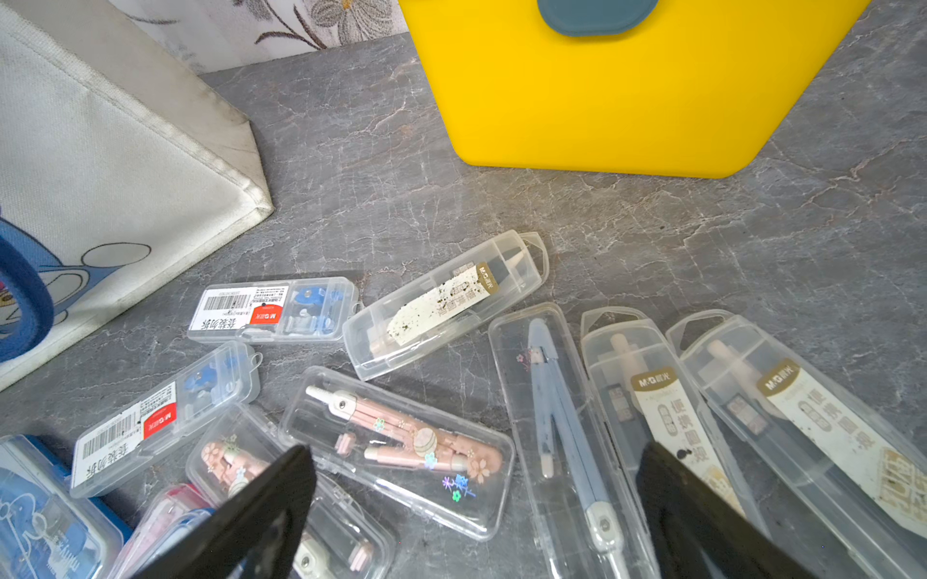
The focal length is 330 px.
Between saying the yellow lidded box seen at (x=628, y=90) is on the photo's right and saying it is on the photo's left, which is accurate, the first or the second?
the first
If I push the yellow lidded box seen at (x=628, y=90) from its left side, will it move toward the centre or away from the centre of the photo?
away from the centre
